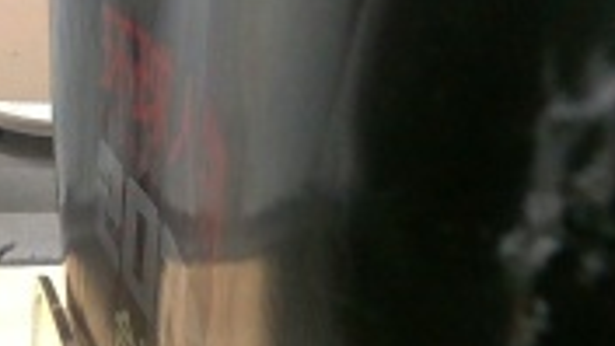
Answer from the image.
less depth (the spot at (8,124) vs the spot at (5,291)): the spot at (5,291)
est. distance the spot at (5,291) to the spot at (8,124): 5.4 feet
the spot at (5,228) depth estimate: 5.4 feet
